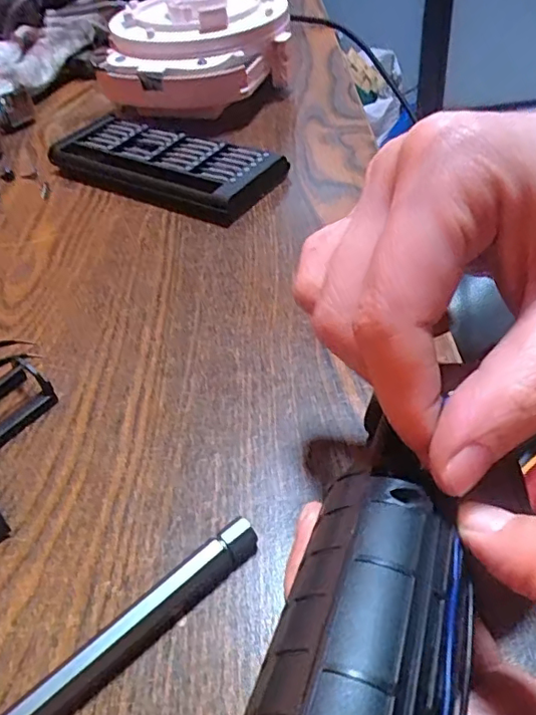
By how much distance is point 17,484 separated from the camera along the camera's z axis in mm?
218

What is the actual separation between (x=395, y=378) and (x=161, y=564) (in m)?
0.11

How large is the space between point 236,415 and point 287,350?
1.60 inches

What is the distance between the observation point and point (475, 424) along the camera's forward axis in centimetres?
12.1

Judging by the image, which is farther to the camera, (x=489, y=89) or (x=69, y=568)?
(x=489, y=89)

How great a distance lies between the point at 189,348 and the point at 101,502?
8.2cm

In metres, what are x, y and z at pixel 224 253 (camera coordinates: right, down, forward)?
(-0.024, -0.057, 0.314)

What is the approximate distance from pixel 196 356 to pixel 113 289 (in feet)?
0.24

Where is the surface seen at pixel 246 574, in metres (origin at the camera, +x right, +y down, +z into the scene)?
(-0.007, 0.071, 0.186)

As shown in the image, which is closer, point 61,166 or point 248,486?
point 248,486

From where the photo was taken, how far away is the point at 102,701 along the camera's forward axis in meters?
0.16

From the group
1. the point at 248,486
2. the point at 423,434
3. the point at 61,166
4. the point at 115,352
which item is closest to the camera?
the point at 423,434

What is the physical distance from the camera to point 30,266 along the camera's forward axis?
0.32m

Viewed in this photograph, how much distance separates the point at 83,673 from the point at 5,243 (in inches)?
10.15

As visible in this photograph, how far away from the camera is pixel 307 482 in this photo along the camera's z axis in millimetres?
209

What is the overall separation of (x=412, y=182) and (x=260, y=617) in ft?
0.44

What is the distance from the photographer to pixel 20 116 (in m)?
0.44

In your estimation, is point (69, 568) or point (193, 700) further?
point (69, 568)

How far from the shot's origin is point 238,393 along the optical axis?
0.24m

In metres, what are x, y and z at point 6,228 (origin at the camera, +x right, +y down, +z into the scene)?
(-0.160, -0.079, 0.350)

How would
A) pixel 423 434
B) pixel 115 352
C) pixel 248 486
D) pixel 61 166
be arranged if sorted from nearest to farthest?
pixel 423 434, pixel 248 486, pixel 115 352, pixel 61 166

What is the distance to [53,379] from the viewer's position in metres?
0.26

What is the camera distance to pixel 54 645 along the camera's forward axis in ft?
0.58
